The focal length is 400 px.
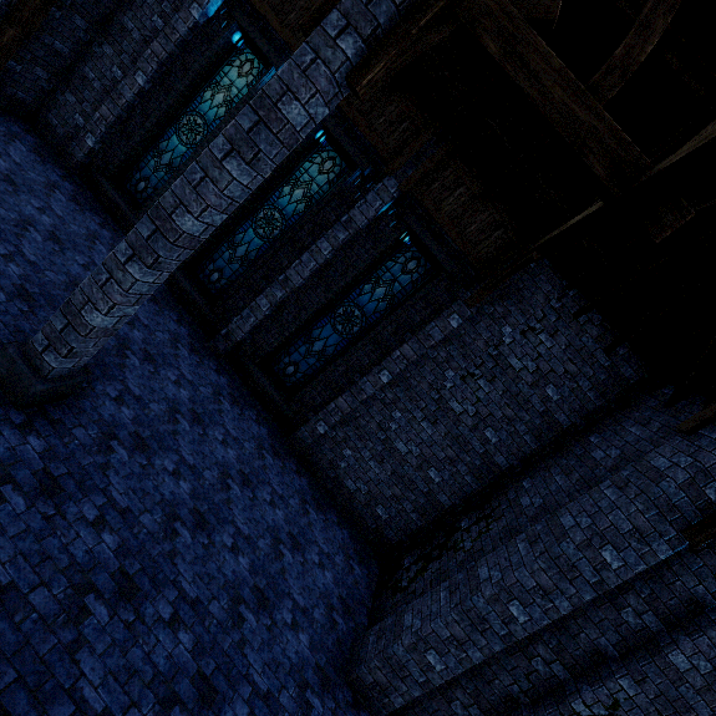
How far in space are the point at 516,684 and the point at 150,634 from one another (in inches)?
210

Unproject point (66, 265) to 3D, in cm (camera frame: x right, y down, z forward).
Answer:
(-552, -175, 749)

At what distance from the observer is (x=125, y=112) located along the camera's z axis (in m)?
9.49

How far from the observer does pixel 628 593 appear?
18.6 feet

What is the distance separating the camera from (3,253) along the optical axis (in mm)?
6443

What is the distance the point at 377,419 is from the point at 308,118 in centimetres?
642

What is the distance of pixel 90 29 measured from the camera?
9.11 m

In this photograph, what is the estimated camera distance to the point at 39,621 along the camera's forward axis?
3841mm

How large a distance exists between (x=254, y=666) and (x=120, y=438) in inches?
144

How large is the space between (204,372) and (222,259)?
9.73ft

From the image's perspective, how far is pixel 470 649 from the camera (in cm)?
591

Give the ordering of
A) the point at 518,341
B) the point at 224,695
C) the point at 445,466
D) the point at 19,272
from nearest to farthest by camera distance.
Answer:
1. the point at 224,695
2. the point at 19,272
3. the point at 518,341
4. the point at 445,466

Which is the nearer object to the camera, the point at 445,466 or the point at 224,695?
the point at 224,695

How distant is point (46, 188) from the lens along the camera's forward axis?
8611 mm

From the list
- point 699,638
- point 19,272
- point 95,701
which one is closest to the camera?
point 95,701

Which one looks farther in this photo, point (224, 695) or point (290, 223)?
point (290, 223)

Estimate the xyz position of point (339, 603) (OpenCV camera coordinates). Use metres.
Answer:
(-0.34, 4.52, 7.44)

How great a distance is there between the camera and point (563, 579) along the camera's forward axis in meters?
5.54

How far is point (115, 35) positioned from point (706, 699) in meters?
16.4

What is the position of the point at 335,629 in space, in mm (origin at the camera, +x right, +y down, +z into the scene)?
(-383, 4657, 6925)

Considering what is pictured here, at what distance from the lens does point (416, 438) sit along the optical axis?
904 centimetres

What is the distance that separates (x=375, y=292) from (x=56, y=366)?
20.4 feet

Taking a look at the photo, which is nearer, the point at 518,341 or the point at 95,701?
the point at 95,701
